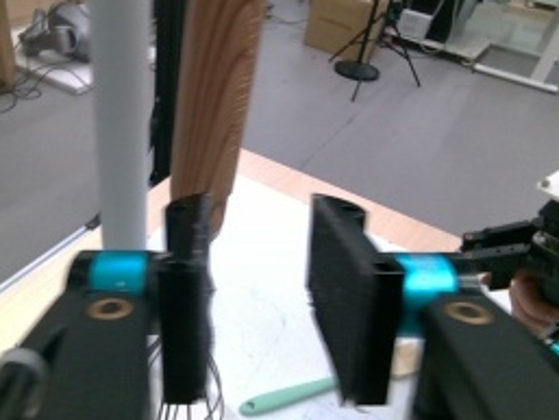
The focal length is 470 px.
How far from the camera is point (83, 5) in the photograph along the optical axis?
2312mm

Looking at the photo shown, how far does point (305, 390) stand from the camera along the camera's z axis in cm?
44.8

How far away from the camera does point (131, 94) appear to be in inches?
6.04

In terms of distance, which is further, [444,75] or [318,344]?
[444,75]

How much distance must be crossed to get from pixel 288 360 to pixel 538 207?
1.844 meters

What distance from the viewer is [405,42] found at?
133.12 inches

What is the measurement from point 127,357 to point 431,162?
7.327ft

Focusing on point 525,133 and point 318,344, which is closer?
point 318,344

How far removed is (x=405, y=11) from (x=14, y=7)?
2488 mm

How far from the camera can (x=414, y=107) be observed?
8.564 ft

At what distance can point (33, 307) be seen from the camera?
1.520 ft

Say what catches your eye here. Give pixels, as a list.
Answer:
- wooden handle [220,70]

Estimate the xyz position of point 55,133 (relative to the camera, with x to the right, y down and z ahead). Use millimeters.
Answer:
(-925, -316, 1838)

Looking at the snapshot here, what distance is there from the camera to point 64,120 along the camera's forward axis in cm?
192.0

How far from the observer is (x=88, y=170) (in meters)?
1.680

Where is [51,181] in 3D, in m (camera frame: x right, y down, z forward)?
(-0.817, -0.102, 1.592)

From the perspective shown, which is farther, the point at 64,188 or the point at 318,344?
the point at 64,188

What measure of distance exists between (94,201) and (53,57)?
1.152m
